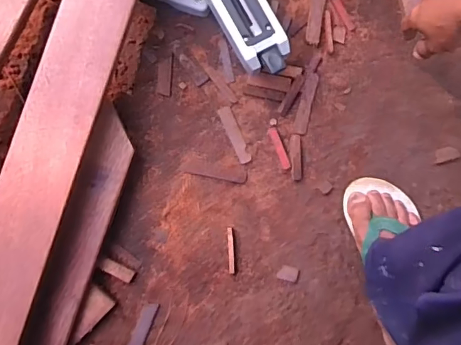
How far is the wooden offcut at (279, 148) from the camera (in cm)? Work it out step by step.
Edges: (270, 127), (288, 170)
Actual size ≈ 7.0 cm
Apparent size = √((288 − 270)² + (170 − 127)²) = 47 px
Focal length ≈ 470 px
Distance = focal length × actual size / apparent size = 470 × 7.0 / 47 = 70.0 cm
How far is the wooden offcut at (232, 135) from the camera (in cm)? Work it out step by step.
Edges: (222, 106), (247, 163)
Actual size ≈ 9.3 cm
Apparent size = √((247 − 222)² + (163 − 106)²) = 62 px
Distance = focal length × actual size / apparent size = 470 × 9.3 / 62 = 70.5 cm
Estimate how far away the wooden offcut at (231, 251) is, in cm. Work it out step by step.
Edges: (230, 227), (232, 275)
Actual size ≈ 7.0 cm
Apparent size = √((232 − 230)² + (275 − 227)²) = 48 px
Distance = focal length × actual size / apparent size = 470 × 7.0 / 48 = 68.5 cm
